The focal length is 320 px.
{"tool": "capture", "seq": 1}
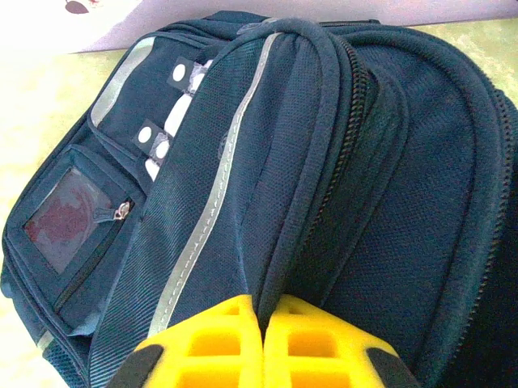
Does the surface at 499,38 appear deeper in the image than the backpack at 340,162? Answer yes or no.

Yes

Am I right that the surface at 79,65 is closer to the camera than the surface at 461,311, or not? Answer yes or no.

No

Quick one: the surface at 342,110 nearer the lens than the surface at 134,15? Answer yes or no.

Yes

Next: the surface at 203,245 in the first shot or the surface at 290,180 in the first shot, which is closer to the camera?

The closer one is the surface at 290,180 in the first shot.

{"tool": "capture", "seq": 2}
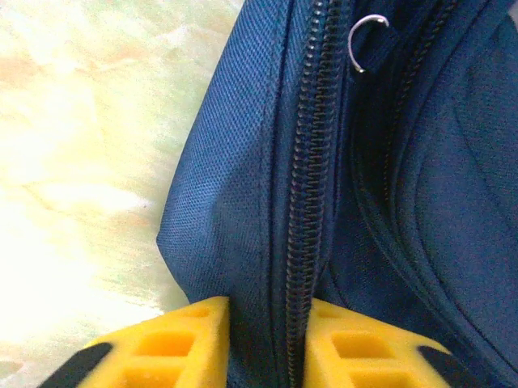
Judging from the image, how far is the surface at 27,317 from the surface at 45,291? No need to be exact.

I get 10 millimeters.

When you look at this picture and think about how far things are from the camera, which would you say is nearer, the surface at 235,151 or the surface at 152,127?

The surface at 235,151 is the nearer one.

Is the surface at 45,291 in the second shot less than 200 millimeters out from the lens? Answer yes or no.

Yes

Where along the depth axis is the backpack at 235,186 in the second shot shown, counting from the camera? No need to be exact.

Depth: 75 millimeters.

